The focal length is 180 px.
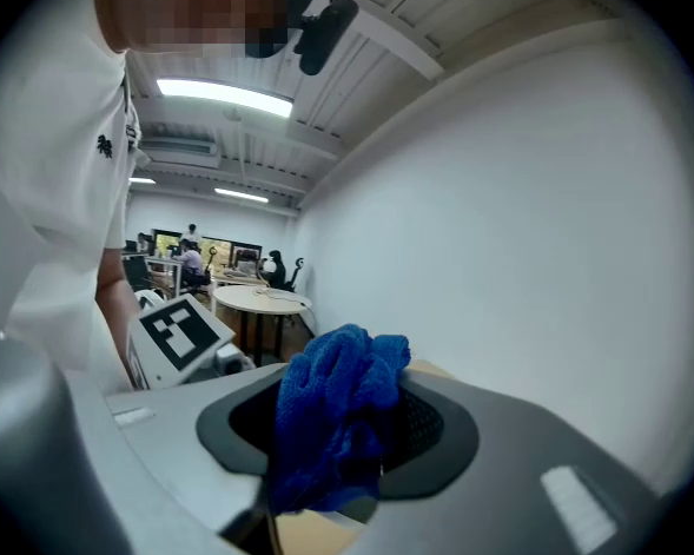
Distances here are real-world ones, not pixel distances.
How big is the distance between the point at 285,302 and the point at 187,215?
180.50 inches

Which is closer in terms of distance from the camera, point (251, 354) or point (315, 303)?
point (251, 354)

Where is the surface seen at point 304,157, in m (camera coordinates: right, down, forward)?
(-0.715, -2.068, 2.686)

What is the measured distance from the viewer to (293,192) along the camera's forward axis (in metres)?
4.316

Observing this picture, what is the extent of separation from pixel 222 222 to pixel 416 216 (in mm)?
5001

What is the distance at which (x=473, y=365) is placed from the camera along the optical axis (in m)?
0.674

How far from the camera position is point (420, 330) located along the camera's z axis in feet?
3.221

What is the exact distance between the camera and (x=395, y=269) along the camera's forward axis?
4.044 feet

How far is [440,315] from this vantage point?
2.898 ft

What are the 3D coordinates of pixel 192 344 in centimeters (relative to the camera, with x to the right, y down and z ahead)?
(-12.3, 5.3, 11.0)

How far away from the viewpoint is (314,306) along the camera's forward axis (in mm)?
2555

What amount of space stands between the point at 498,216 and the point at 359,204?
132.3 centimetres

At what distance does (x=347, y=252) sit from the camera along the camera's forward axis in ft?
6.152

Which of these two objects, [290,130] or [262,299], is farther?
[290,130]

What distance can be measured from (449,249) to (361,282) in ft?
2.770

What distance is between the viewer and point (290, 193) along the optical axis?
443.5cm

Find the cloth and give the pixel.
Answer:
(338, 383)

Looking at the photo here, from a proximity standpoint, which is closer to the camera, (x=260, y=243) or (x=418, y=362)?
(x=418, y=362)
